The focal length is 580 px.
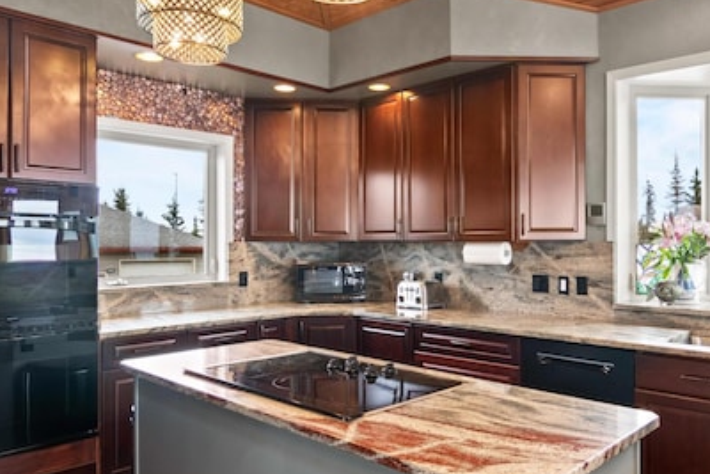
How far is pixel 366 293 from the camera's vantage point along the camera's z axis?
179 inches

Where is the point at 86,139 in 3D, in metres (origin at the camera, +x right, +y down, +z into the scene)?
(-1.32, -0.49, 3.06)

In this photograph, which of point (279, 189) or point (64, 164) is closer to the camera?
point (64, 164)

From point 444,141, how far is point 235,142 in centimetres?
152

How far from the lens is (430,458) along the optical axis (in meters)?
1.25

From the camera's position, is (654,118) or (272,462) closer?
(272,462)

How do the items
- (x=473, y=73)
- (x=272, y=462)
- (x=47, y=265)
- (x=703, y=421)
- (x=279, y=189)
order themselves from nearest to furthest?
1. (x=272, y=462)
2. (x=703, y=421)
3. (x=47, y=265)
4. (x=473, y=73)
5. (x=279, y=189)

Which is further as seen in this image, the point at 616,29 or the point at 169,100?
the point at 169,100

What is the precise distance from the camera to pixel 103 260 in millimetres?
3754

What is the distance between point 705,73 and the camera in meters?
2.99

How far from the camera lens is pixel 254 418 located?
165 cm

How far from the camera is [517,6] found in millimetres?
3204

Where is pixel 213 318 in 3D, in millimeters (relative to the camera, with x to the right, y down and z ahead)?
(-804, 472, 3510)

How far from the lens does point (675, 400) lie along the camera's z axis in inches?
96.1

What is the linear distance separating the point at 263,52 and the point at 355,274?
1675mm

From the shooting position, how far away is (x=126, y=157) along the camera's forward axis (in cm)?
387

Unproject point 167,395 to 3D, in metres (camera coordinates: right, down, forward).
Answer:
(-0.65, 0.56, 2.16)

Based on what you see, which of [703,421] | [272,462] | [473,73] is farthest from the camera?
[473,73]

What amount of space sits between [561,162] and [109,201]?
109 inches

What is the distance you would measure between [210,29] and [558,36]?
2.06 metres

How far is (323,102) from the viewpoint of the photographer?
167 inches

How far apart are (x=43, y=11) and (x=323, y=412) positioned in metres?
2.44

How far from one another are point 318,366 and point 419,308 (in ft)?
5.85
